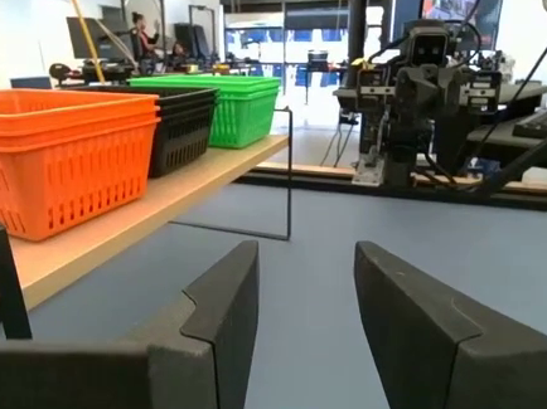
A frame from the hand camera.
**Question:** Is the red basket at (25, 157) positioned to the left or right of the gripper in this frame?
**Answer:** It's left for the red basket at (25, 157).

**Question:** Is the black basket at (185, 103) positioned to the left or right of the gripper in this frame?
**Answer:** It's left for the black basket at (185, 103).

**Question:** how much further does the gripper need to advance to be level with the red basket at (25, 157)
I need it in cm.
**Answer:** Roughly 9.8 centimeters ahead of the tips.

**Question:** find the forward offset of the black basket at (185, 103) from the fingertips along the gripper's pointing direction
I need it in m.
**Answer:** 0.251 meters or so.

